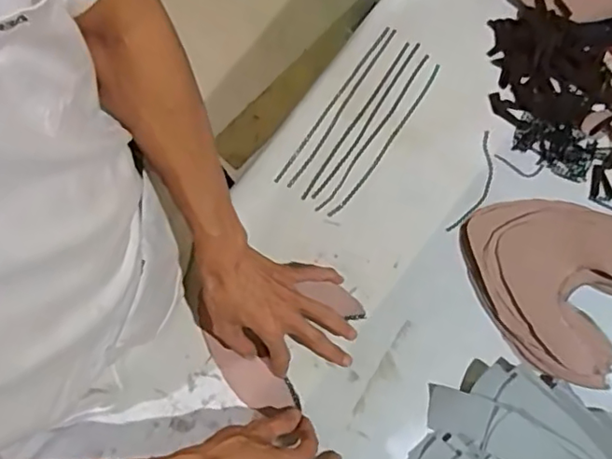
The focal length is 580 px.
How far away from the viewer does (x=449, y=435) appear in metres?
0.627

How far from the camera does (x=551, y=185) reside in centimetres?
69.7

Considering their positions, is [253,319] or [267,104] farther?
[267,104]

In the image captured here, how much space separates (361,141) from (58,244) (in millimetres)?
439

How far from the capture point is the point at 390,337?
0.662 metres

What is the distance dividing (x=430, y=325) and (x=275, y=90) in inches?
40.64

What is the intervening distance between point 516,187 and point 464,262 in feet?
0.372

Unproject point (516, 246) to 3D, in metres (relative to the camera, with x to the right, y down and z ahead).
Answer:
(0.245, 0.020, 0.674)

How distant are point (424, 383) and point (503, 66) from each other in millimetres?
395

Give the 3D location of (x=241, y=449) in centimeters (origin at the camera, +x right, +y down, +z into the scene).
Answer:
(-6.0, 20.3, 53.5)

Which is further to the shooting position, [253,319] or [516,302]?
[516,302]

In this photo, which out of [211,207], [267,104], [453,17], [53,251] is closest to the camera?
[53,251]

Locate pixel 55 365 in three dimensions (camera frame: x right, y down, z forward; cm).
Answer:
(-16.5, 8.9, 38.2)

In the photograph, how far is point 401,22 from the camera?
72.0 centimetres

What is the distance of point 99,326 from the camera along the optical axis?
426 millimetres

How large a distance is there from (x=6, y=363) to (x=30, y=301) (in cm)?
3.7

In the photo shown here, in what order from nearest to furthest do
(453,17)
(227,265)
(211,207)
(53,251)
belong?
(53,251) → (211,207) → (227,265) → (453,17)

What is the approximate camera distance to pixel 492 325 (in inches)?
26.05

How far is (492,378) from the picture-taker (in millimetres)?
631

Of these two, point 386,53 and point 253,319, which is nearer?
point 253,319

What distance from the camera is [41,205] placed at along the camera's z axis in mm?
305

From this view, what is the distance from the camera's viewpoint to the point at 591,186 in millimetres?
701

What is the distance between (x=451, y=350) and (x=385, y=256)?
0.129 meters
